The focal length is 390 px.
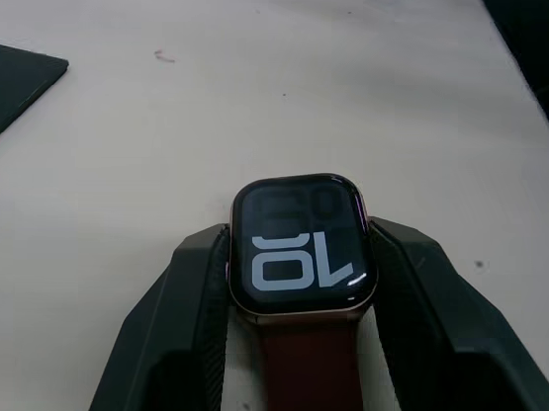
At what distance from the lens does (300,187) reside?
10.3 centimetres

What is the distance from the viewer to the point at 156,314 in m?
0.065

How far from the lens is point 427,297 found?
6.5cm

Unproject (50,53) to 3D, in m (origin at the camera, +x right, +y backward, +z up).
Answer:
(-0.103, -0.174, 0.070)

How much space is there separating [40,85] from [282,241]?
0.129 meters

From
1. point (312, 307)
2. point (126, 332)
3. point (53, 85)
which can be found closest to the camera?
point (126, 332)

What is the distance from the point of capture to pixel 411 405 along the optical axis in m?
0.071

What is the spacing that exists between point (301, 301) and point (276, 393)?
0.070 feet

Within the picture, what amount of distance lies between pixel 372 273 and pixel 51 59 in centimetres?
16.4

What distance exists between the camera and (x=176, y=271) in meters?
0.075

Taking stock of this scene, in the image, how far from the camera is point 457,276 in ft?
0.224

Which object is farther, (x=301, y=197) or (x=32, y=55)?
(x=32, y=55)

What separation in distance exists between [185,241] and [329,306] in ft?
0.117

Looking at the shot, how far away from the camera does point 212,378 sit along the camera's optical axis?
69 millimetres

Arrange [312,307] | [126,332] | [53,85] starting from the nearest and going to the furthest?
[126,332] < [312,307] < [53,85]

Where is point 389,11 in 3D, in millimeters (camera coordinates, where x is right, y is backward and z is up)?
(73, -244, 124)

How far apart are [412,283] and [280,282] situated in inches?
1.16

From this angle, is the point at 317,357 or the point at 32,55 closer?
the point at 317,357

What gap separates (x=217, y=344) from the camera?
76 mm

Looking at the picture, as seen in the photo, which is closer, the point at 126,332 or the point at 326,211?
the point at 126,332

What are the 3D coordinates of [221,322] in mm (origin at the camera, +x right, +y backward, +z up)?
(-11, -82, -25)

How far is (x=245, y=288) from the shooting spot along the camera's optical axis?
0.284 feet
